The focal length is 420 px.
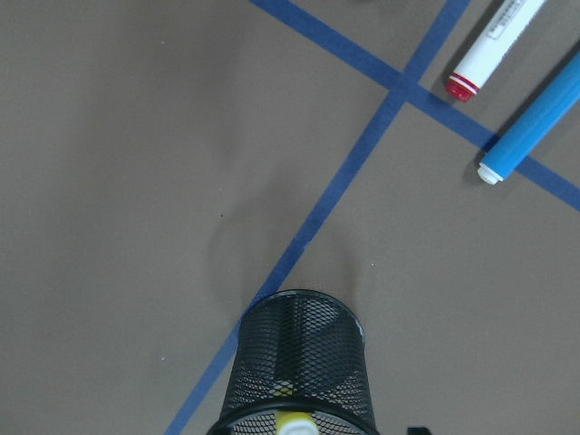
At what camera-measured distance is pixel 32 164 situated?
243 millimetres

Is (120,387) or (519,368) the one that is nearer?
(519,368)

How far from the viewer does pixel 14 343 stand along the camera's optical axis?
29.2 centimetres

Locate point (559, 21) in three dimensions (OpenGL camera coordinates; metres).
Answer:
(0.131, 0.096, -0.203)

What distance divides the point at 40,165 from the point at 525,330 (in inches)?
12.29

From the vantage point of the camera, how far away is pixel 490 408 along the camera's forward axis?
0.957 feet

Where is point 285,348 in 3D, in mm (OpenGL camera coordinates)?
(-2, -70, -226)

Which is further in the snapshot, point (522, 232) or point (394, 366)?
point (394, 366)

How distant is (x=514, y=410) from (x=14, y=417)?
0.368 meters

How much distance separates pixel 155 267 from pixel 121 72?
0.380 ft

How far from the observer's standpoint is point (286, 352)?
22.4 centimetres

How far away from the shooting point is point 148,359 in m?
0.291

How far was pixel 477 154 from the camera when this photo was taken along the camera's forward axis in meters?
0.228

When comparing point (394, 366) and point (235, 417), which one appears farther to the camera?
point (394, 366)

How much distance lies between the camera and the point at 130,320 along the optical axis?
28.0 centimetres

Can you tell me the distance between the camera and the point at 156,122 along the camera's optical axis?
0.230 meters

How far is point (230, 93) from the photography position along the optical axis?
0.730 feet

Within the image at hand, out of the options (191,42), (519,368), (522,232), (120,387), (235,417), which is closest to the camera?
(235,417)

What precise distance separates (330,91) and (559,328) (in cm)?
20.7

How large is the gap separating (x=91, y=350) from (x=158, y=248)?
3.84 inches

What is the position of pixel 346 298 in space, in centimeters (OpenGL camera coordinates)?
(3.6, -5.0, -26.5)

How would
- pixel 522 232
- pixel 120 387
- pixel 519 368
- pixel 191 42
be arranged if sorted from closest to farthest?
pixel 191 42 < pixel 522 232 < pixel 519 368 < pixel 120 387

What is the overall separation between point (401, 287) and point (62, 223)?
0.211 m
